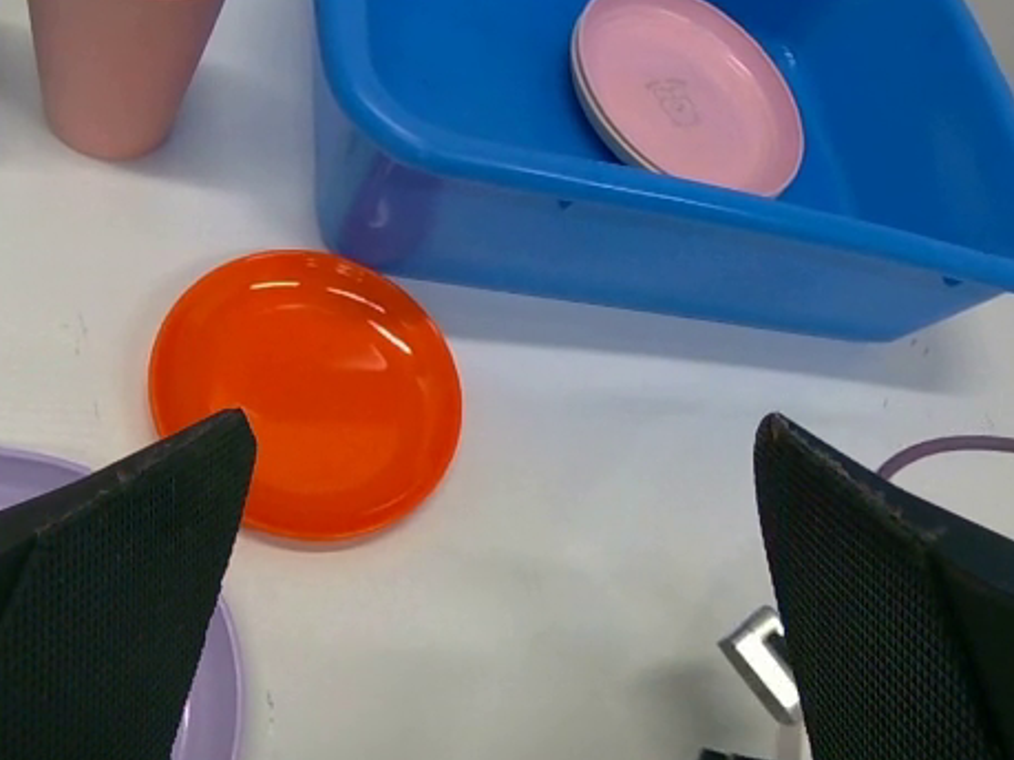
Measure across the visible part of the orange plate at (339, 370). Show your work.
Real size ≈ 14.9 cm
Edge pixels: (203, 276), (415, 504)
Apparent size = √((415 - 203)² + (504 - 276)²) = 311 px
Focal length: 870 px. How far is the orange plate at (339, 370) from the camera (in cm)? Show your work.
Depth = focal length × real size / apparent size = 870 × 14.9 / 311 = 41.7 cm
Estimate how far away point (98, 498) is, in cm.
10.1
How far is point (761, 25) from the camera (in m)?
0.779
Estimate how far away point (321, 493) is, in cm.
40.2
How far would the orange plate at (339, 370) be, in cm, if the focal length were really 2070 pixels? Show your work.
Depth = focal length × real size / apparent size = 2070 × 14.9 / 311 = 99.2 cm
